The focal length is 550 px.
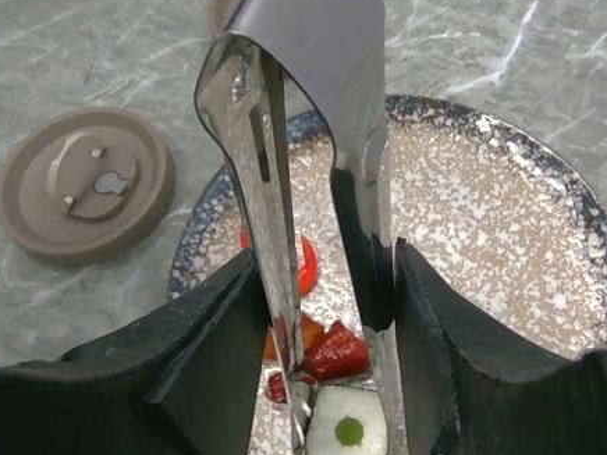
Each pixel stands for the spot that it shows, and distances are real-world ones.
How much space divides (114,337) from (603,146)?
0.378 metres

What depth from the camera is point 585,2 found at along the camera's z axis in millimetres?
429

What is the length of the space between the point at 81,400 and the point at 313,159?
1.085ft

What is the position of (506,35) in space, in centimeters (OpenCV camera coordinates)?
(16.4, -15.6, 42.1)

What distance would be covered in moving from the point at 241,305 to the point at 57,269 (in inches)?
11.77

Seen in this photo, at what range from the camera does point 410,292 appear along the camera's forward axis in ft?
0.354

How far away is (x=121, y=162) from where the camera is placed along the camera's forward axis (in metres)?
0.382

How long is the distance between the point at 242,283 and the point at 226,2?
0.386m

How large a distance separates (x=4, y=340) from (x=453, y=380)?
14.20 inches

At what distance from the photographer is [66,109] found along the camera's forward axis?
42.9cm

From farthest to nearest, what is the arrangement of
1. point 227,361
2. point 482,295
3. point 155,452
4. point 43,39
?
point 43,39 → point 482,295 → point 227,361 → point 155,452

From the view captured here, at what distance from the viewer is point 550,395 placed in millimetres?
39

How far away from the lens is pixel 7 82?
17.62 inches

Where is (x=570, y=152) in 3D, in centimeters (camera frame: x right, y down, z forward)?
(18.9, -5.3, 37.1)

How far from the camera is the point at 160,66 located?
0.440 meters

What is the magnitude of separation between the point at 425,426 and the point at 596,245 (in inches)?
11.25

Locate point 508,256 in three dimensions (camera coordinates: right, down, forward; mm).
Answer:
(128, 18, 333)

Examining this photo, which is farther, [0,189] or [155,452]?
[0,189]

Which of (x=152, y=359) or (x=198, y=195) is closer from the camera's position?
(x=152, y=359)

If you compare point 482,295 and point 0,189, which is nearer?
point 482,295

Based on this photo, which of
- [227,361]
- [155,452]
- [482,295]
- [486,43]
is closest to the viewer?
[155,452]

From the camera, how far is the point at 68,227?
0.369 m

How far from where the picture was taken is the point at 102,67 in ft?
1.461
